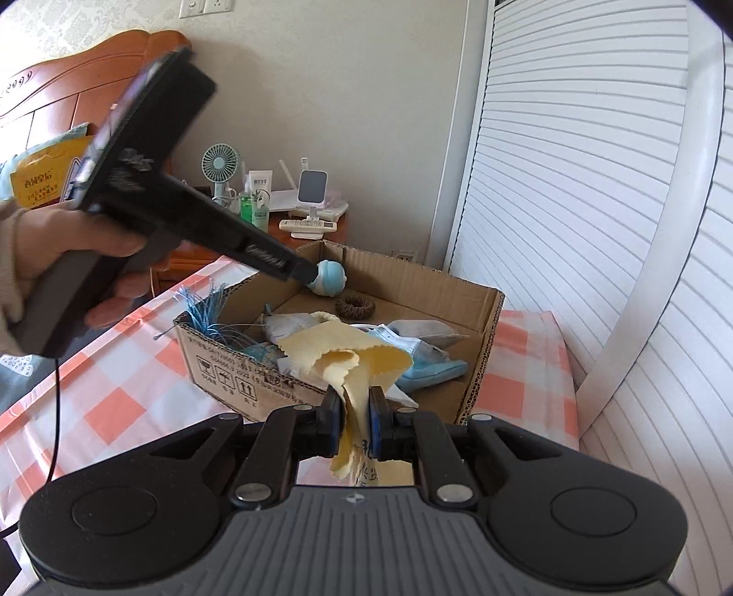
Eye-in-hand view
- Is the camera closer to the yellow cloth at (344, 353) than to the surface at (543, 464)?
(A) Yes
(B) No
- B
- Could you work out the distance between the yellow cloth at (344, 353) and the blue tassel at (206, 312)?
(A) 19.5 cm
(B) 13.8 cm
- A
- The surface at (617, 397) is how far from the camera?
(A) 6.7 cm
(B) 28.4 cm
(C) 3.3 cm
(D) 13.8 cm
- B
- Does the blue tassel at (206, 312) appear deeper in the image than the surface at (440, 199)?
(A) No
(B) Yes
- A
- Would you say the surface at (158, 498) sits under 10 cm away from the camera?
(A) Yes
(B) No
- A
